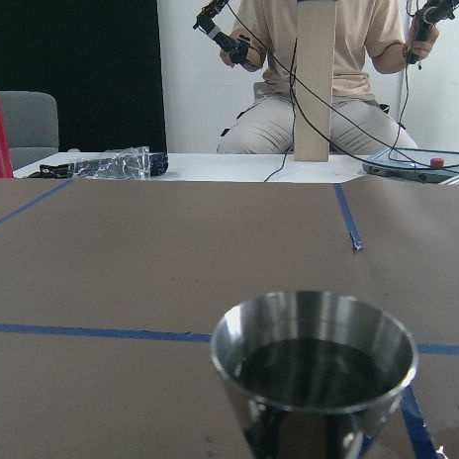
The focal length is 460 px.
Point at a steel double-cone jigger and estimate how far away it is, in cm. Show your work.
Pixel: (316, 366)
Endpoints: (224, 382), (410, 382)
Span in pixels = 410 − 224 = 186 px
True span ≈ 5.0 cm
Depth = focal length × true span / span in pixels = 460 × 5.0 / 186 = 12.4 cm
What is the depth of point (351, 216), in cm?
53.8
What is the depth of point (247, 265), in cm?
41.9
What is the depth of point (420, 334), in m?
0.314
